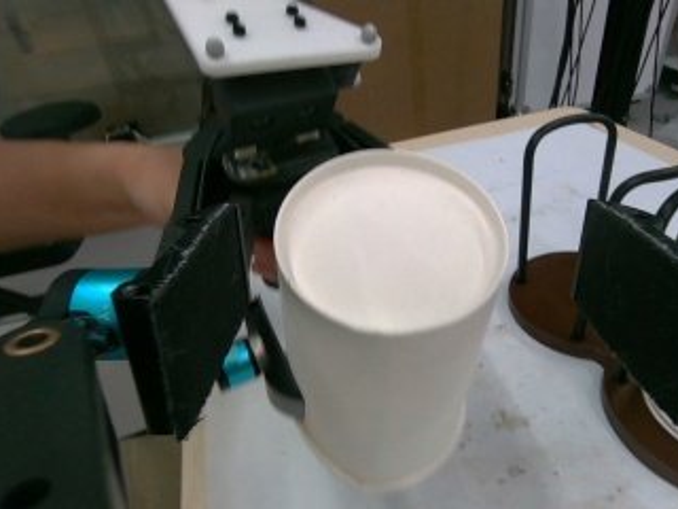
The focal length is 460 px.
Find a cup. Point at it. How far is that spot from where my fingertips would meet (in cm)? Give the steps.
Where the fingertips would meet: at (411, 281), depth ≈ 11.2 cm
Cup: at (393, 244), depth ≈ 12.3 cm
Forward = object depth - fingertip depth = 12.3 - 11.2 = 1.1 cm
Right of the fingertips ≈ -0.4 cm
Down from the fingertips ≈ -0.9 cm
Straight-line distance = √(forward² + right² + down²) = √(1.1² + (-0.4)² + (-0.9)²) = 1.5 cm
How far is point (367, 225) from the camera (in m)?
0.13
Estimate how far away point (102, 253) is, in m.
1.66
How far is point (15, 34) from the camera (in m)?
1.92
